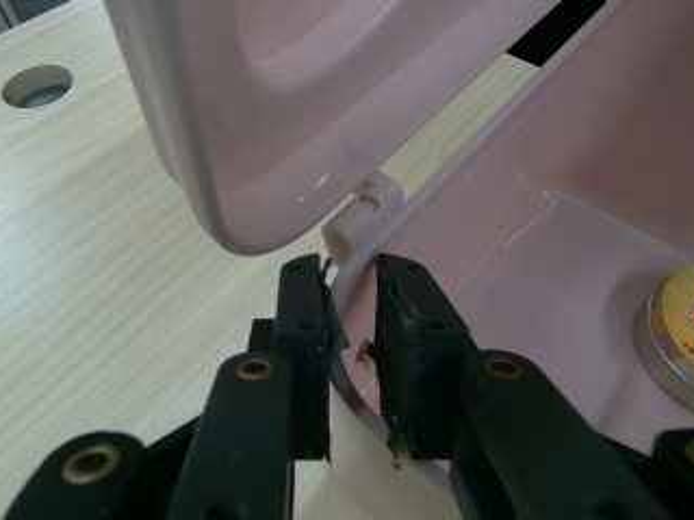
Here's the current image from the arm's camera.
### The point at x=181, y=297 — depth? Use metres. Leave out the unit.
0.240

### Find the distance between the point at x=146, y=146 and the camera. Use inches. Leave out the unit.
11.7

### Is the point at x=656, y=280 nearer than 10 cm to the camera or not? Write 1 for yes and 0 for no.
0

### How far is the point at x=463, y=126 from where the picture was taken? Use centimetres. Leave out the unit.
31.4

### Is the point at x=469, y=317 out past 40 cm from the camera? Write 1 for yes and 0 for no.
0

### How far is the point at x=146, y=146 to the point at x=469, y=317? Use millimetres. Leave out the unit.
225

